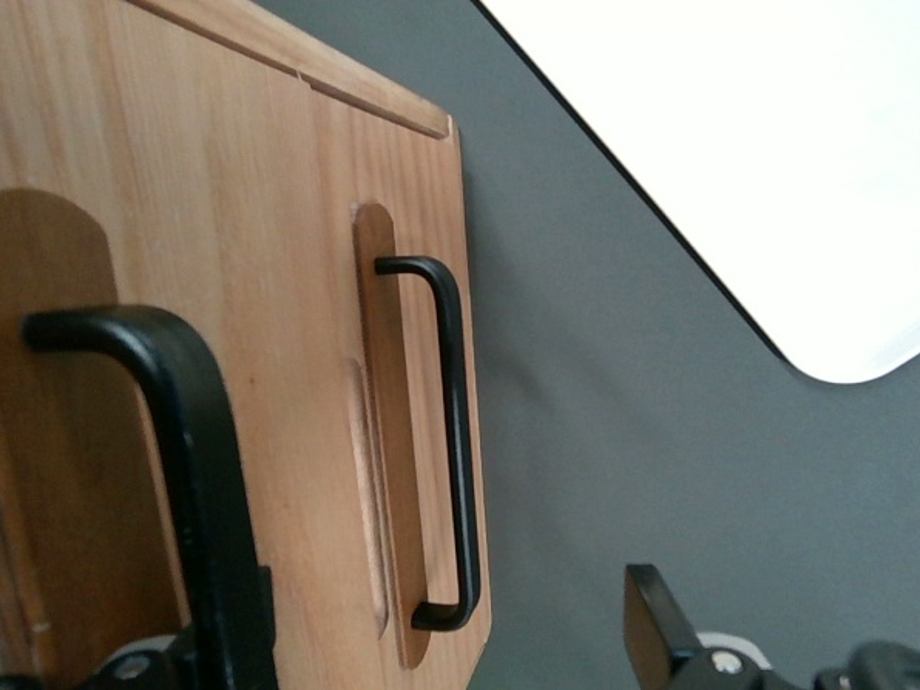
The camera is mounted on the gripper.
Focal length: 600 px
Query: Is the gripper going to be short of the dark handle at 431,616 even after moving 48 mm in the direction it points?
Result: Yes.
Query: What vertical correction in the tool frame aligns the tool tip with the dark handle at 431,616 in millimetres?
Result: Down 74 mm.
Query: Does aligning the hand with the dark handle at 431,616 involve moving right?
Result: No.
